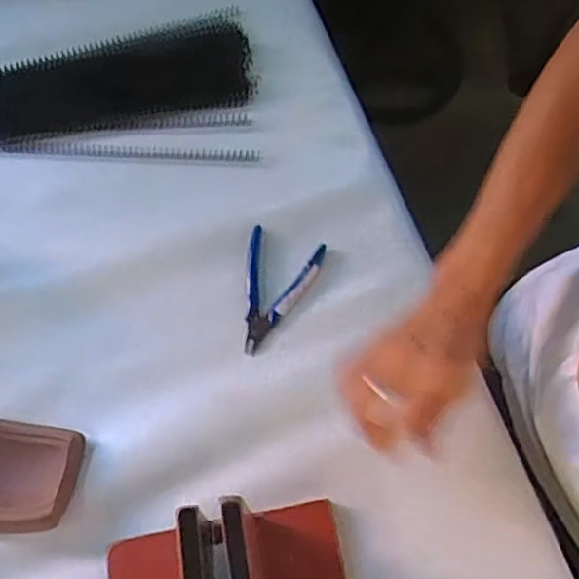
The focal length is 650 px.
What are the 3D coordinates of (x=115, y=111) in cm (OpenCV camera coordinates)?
(-18.3, -18.7, 67.6)

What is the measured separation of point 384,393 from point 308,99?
37.1 centimetres

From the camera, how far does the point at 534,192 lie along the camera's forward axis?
1.569 feet

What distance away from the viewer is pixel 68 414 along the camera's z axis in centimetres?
55.2

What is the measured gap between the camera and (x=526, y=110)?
1.511ft

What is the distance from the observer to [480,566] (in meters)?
0.506

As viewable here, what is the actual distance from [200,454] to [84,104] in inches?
15.16

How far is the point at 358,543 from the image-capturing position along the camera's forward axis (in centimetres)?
51.1

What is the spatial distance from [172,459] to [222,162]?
298 millimetres

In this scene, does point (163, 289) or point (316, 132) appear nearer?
point (163, 289)

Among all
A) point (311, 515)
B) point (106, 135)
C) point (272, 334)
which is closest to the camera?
point (311, 515)

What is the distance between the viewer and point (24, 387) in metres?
0.567

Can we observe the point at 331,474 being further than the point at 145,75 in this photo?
No

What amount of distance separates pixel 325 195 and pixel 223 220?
103mm

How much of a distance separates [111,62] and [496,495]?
0.562m

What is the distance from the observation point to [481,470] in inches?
20.96

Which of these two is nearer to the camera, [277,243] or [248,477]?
[248,477]

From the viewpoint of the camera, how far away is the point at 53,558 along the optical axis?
0.505m

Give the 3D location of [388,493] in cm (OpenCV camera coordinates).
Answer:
(8.0, 16.5, 52.8)

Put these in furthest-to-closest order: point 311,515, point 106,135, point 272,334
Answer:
point 106,135
point 272,334
point 311,515

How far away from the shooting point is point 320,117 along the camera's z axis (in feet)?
2.257

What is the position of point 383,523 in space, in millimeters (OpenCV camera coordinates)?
(75, 187, 519)

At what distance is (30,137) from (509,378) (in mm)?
544
